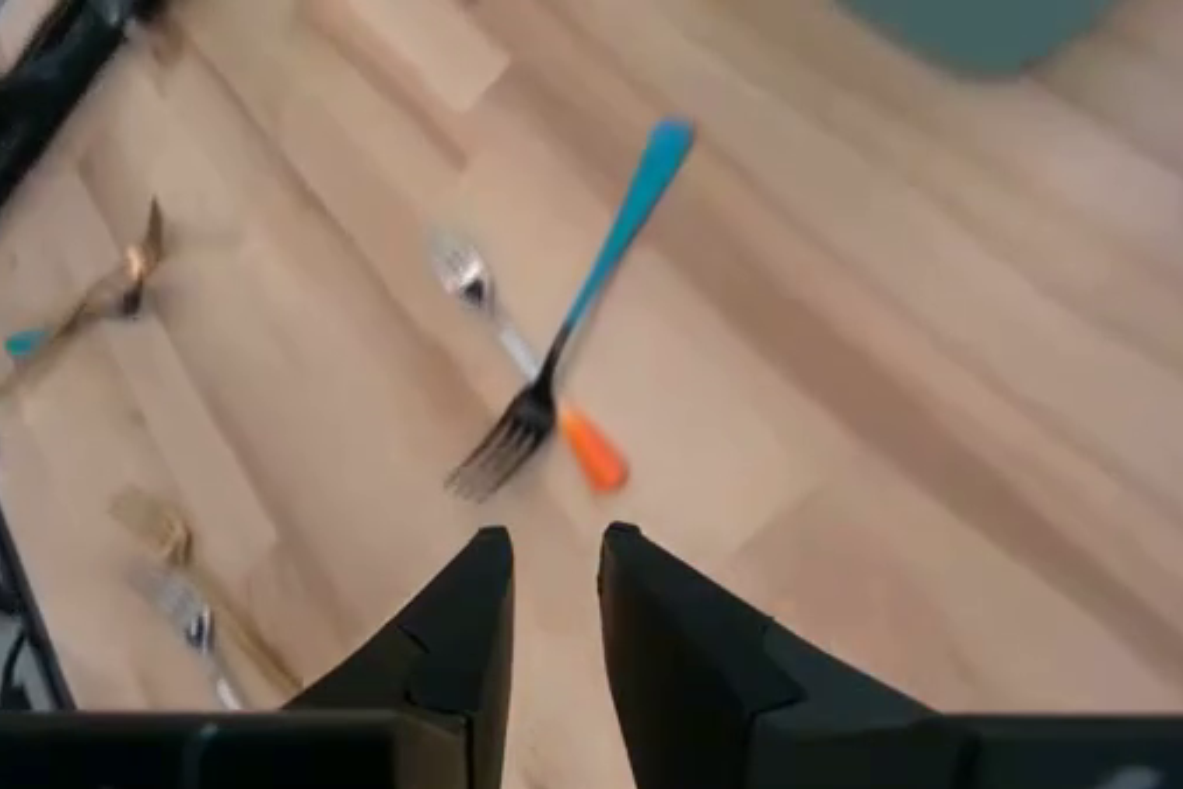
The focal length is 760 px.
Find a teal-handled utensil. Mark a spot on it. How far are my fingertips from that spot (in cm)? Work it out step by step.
Where the fingertips would meet: pixel (563, 552), depth ≈ 10.9 cm
Teal-handled utensil: pixel (521, 433), depth ≈ 36.0 cm
Ahead = object depth - fingertip depth = 36.0 - 10.9 = 25.1 cm
Right of the fingertips ≈ 0.4 cm
Down from the fingertips ≈ -1.4 cm
Distance = sqrt(ahead^2 + right^2 + down^2) = sqrt(25.1^2 + 0.4^2 + (-1.4)^2) = 25.1 cm
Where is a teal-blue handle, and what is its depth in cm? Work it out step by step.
Location: (670, 141)
Edges: (583, 315), (681, 119)
Apparent size = sqrt((681 - 583)^2 + (315 - 119)^2) = 219 px
Physical size ≈ 10.3 cm
Depth = focal length * physical size / apparent size = 760 * 10.3 / 219 = 35.7 cm
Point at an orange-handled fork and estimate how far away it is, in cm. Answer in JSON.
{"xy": [458, 264], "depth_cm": 39.9}
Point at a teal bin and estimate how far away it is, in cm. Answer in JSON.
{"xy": [981, 36], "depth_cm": 29.9}
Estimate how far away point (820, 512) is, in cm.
30.0
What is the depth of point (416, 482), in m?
0.389
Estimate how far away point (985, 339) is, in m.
0.284
